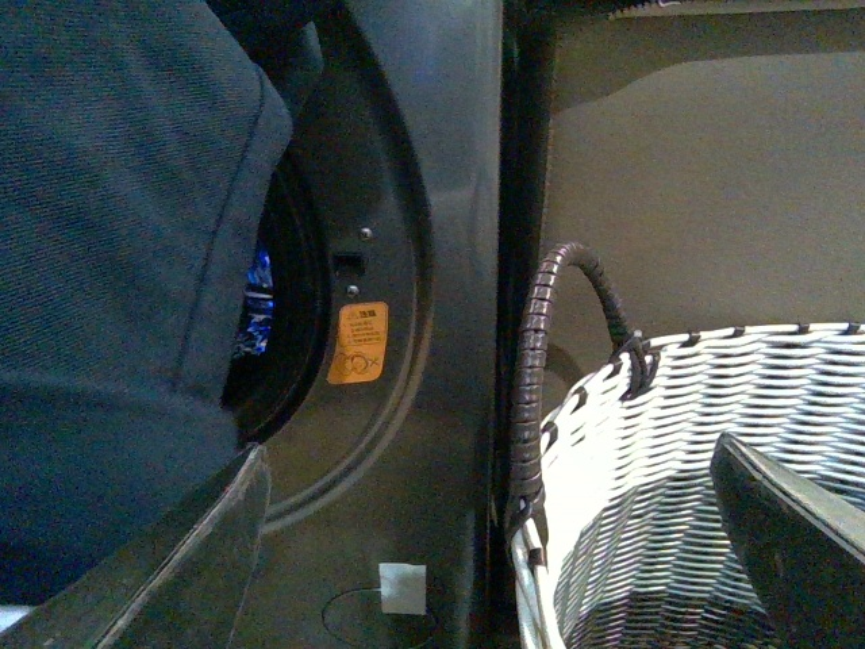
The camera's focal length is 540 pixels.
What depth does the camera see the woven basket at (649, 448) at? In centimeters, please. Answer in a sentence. The distance between the lens and the woven basket at (649, 448) is 36.1 cm.
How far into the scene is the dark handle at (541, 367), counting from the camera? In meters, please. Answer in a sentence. Looking through the camera, the dark handle at (541, 367) is about 0.200 m away.
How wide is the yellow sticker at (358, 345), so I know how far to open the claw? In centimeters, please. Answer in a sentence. The breadth of the yellow sticker at (358, 345) is about 3.4 cm.
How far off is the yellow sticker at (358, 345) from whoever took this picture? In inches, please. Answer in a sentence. The yellow sticker at (358, 345) sits 14.0 in from the camera.
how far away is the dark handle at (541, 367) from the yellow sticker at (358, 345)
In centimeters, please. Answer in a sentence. Measured point to point, the yellow sticker at (358, 345) and the dark handle at (541, 367) are 17.9 cm apart.
